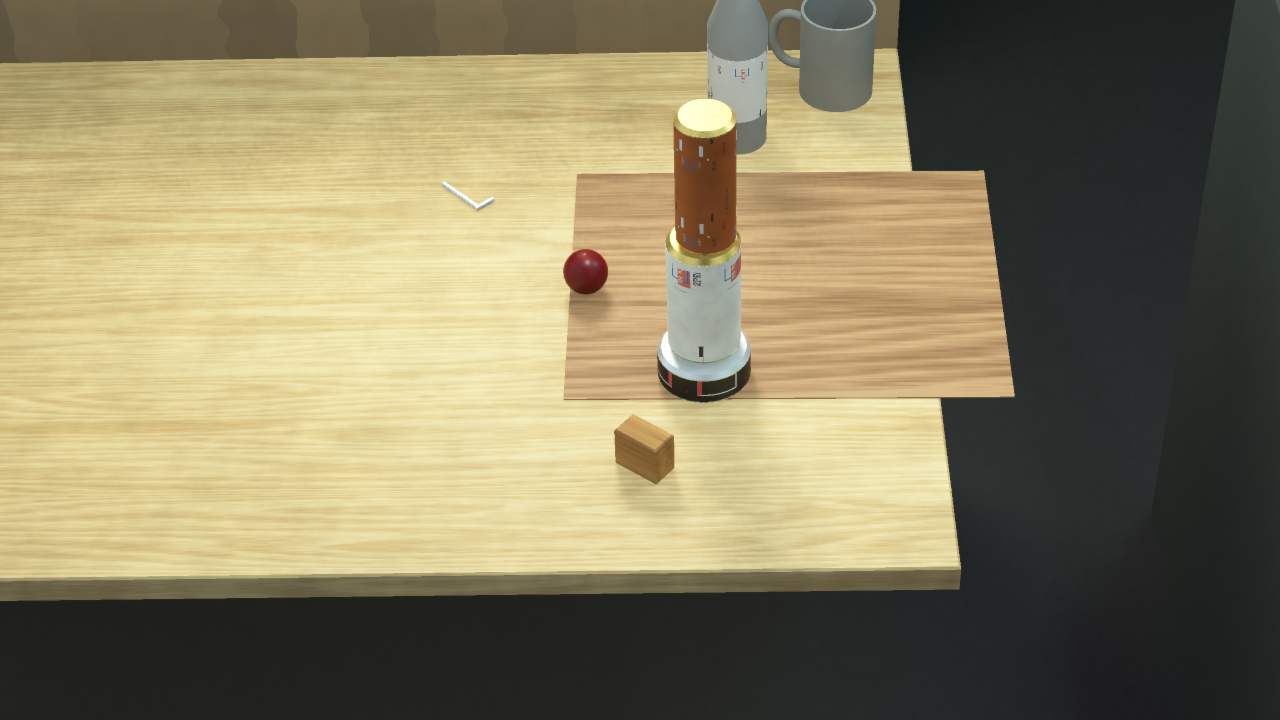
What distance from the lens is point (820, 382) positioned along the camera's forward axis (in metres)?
2.254

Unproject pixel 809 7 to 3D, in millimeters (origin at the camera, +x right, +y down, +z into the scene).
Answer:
(174, -361, 2543)

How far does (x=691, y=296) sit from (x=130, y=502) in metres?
0.522

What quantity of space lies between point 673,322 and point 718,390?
0.247 ft

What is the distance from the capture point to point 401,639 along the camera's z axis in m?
2.994

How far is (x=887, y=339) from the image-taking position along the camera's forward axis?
7.531ft

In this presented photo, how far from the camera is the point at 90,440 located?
2.223 metres

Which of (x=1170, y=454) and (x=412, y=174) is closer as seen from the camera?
(x=412, y=174)

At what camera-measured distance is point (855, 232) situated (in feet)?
7.912

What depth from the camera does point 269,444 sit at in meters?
2.214

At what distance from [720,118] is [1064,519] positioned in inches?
47.80

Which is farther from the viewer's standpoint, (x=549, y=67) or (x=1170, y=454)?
(x=1170, y=454)

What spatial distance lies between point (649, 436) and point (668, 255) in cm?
15.9

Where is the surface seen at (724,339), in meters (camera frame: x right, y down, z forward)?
(0.075, -0.018, 2.207)

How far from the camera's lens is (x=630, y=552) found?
6.907ft

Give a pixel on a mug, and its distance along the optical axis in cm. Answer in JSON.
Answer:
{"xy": [832, 52], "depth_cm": 250.9}

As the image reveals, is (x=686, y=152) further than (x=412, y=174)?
No

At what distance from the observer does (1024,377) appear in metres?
3.311
